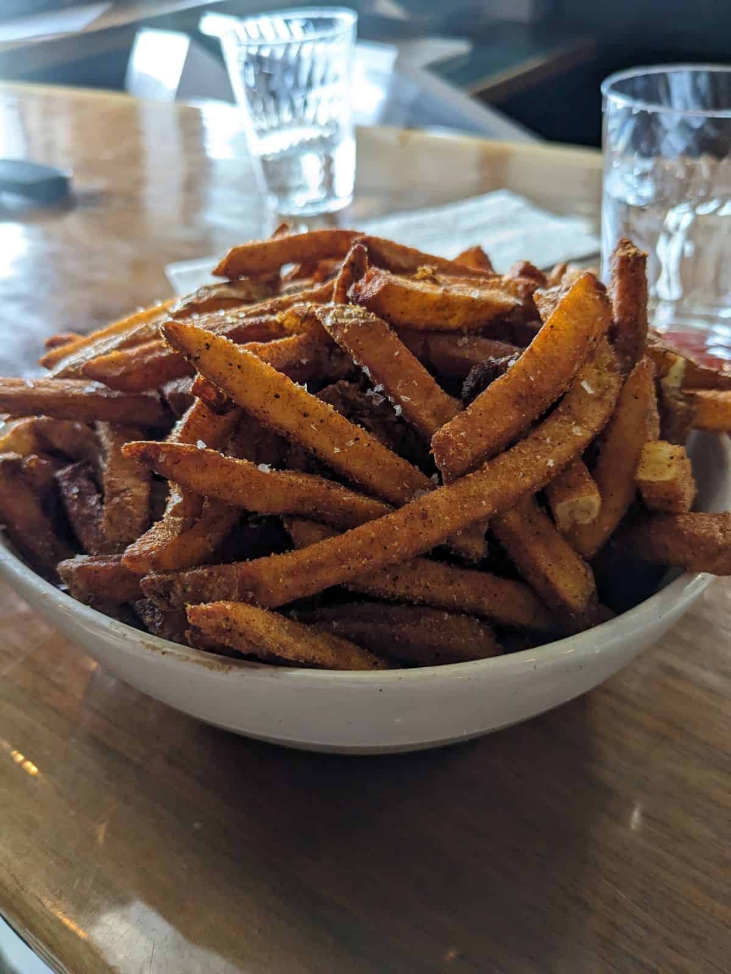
the glass rim at [298, 14] maximum length ... 73 millimeters
the french fry at [443, 500] measured width ... 12 millimeters
distance from camera to the glass rim at [298, 14] ... 712 millimeters
depth reading for the white napkin ... 599 millimeters
the white napkin length estimate ... 200 millimeters
the french fry at [443, 500] camera distance ... 346 millimeters
